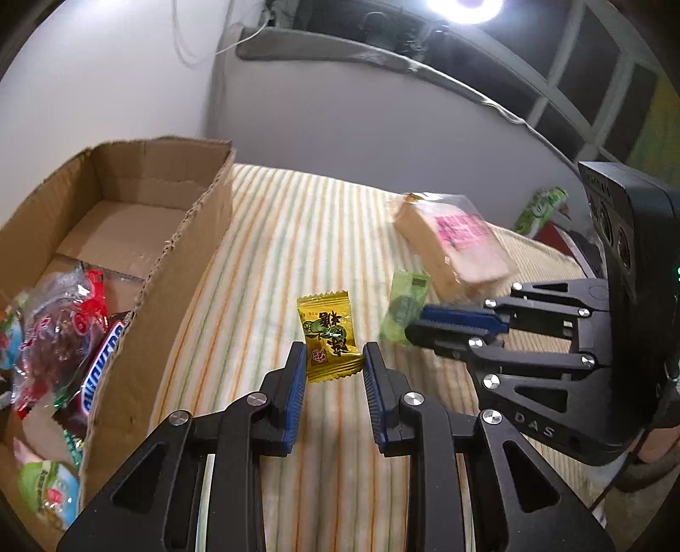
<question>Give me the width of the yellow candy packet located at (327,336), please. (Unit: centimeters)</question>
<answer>Probably around 2.4 cm.</answer>
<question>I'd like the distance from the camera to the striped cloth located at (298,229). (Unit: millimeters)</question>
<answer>Its depth is about 210 mm.</answer>
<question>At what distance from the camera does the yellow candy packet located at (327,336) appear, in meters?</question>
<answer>Close to 0.127 m.</answer>
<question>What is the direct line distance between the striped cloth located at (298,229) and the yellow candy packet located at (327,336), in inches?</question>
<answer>Estimated: 4.4 in.</answer>
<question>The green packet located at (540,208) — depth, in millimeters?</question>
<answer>Close to 717 mm.</answer>
